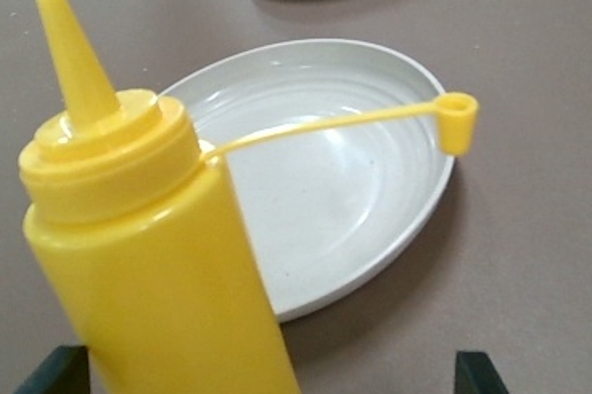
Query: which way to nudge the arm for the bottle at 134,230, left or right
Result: left
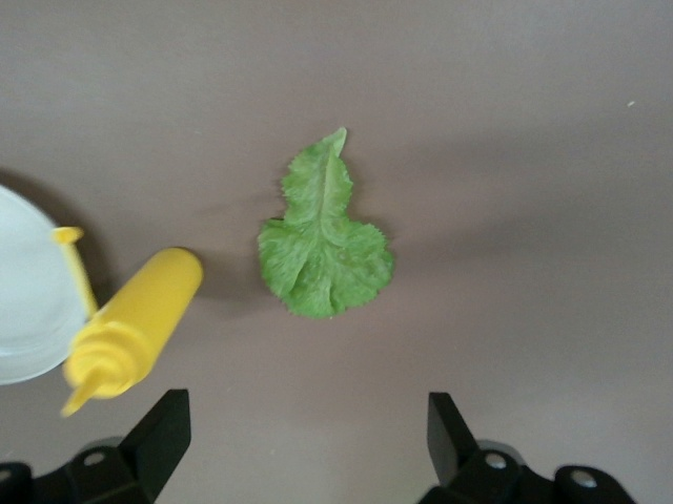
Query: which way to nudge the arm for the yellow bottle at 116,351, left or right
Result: left
